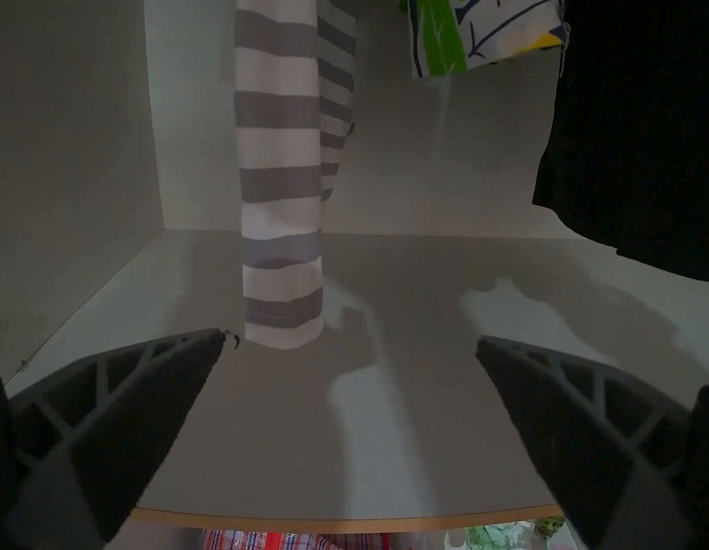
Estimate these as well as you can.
<question>Which is the far one, point (332, 461) or point (164, 96)?</question>
<answer>point (164, 96)</answer>
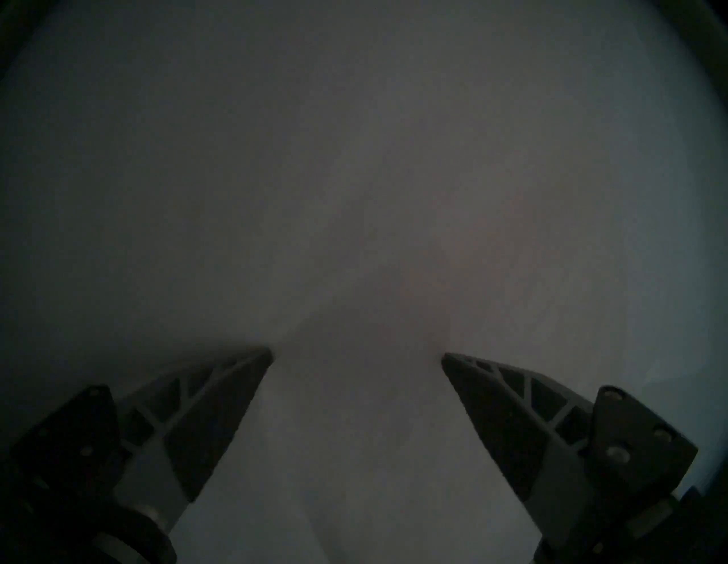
<question>Which is the far one, point (225, 384) or point (311, 310)?</question>
<answer>point (311, 310)</answer>
